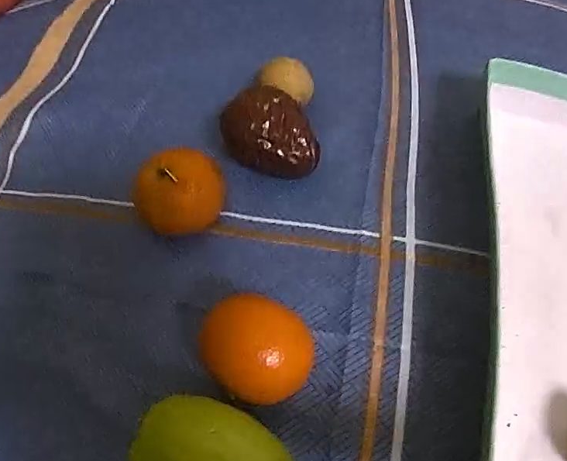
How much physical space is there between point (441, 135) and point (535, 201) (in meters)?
0.051

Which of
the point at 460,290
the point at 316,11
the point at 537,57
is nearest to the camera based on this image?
the point at 460,290

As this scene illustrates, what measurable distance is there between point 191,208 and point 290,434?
0.087 metres

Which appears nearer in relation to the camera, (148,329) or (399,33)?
(148,329)

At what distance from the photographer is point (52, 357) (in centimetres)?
16.2

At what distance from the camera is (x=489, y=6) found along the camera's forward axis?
26.9 centimetres

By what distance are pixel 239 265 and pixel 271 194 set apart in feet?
0.114

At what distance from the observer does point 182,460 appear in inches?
4.24

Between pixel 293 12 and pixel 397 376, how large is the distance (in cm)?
22.1

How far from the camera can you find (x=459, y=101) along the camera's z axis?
21.8 cm

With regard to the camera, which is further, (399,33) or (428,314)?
(399,33)

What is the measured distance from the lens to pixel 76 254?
187mm

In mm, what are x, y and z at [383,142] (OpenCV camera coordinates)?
(44, -40, 206)

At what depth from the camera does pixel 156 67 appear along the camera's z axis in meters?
0.252

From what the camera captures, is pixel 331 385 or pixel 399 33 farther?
pixel 399 33

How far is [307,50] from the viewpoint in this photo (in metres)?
0.246

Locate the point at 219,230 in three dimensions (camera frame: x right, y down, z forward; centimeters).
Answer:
(-2.5, 0.0, 18.6)

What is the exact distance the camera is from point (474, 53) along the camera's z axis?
23.8 centimetres

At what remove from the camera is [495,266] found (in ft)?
0.457

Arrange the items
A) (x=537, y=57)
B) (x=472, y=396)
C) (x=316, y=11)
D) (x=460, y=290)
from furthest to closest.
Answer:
(x=316, y=11) > (x=537, y=57) > (x=460, y=290) > (x=472, y=396)

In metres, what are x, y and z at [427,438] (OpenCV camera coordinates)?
(0.048, 0.064, 0.137)

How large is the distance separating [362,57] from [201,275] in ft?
0.480

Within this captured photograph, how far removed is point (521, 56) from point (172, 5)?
21.9 centimetres
